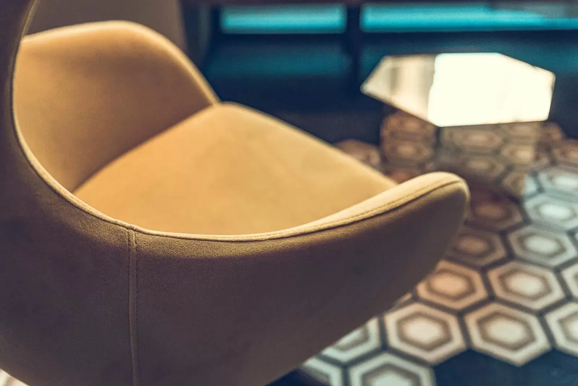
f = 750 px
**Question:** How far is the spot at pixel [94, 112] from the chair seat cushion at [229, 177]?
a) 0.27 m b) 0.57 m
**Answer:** a

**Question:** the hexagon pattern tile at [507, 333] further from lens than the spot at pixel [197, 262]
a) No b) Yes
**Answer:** b

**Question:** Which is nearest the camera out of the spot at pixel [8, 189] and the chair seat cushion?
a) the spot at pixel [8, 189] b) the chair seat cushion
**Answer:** a

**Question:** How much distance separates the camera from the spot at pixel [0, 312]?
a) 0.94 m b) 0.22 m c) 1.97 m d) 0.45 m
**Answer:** a

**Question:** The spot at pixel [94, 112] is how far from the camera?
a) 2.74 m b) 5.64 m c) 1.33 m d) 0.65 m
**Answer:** c

